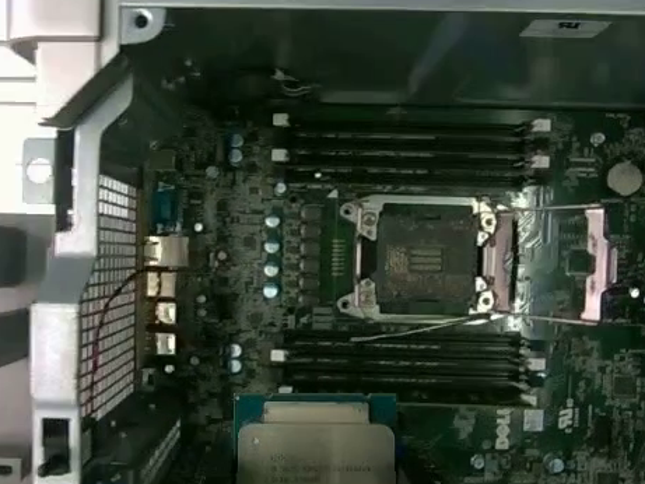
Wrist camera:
1. How far away does point 451,363 sit from the point where this was shot?
A) 16 cm
B) 8 cm
C) 33 cm
C
2. Calculate the distance from point 195,316 to point 451,363.
A) 16 cm
B) 28 cm
A
3. What's the z-distance of the motherboard at 258,245 from the camera?
A) 22 cm
B) 33 cm
B
4. Find the depth of point 456,242.
A) 20 cm
B) 33 cm
B
5. What distance is point 107,322 from the camera at?
A) 24 cm
B) 13 cm
C) 4 cm
D) 7 cm
A
